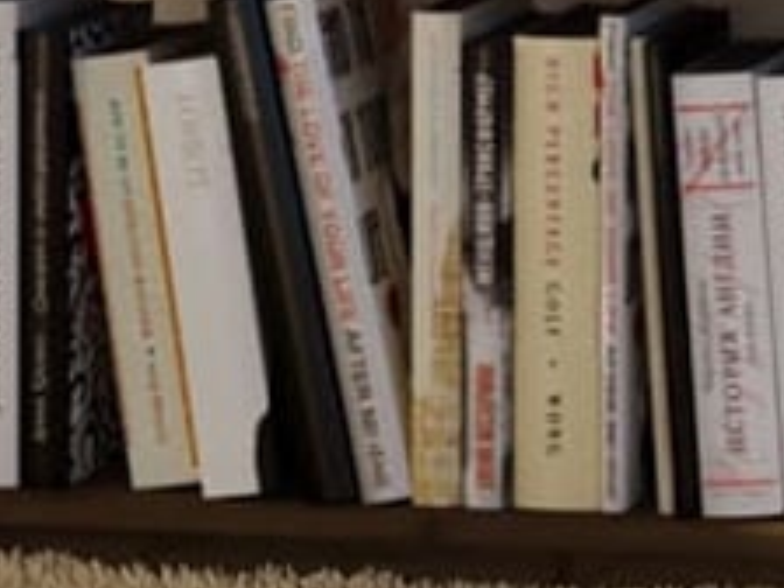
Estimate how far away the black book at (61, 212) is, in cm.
512.3
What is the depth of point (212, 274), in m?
5.08
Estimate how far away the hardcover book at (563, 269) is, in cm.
500.8
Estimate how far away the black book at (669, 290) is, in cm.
499.9
